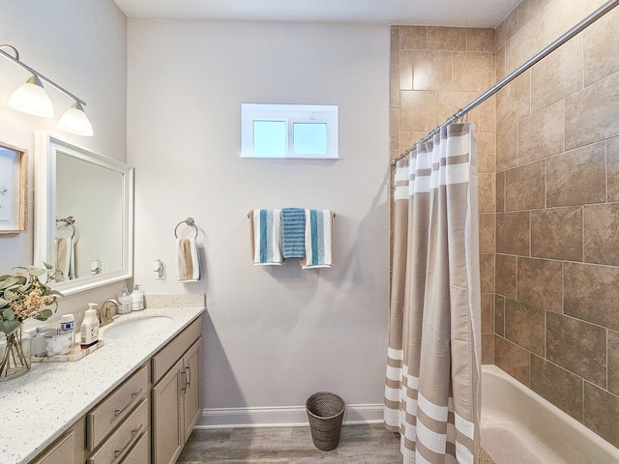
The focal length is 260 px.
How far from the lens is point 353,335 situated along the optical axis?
70.0 inches

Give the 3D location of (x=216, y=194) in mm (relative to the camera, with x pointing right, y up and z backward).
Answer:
(-631, 252, -1734)

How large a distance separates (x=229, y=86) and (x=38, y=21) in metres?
0.89

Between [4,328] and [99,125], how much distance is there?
1.16 m

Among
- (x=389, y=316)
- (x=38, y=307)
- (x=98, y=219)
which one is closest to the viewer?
(x=38, y=307)

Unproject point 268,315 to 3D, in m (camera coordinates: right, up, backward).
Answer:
(-0.28, -0.57, -1.76)

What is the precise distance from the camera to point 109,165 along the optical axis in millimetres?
1534

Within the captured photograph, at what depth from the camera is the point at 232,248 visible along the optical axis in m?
1.75

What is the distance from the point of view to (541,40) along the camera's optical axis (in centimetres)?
150

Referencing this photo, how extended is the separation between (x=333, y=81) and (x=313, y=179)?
682mm

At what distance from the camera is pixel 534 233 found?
151 cm

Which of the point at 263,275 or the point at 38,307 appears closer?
the point at 38,307

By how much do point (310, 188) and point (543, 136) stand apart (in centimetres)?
137

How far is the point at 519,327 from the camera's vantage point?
63.1 inches

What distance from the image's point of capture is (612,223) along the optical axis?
44.9 inches

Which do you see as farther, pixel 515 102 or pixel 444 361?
pixel 515 102

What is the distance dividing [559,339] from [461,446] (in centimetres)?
83

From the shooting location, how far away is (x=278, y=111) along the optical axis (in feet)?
5.88

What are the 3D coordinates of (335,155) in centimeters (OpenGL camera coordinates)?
(18, 53, -177)

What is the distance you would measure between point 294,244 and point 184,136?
104cm

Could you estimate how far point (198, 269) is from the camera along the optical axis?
1644 millimetres

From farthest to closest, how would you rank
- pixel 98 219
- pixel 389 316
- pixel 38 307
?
pixel 389 316 → pixel 98 219 → pixel 38 307
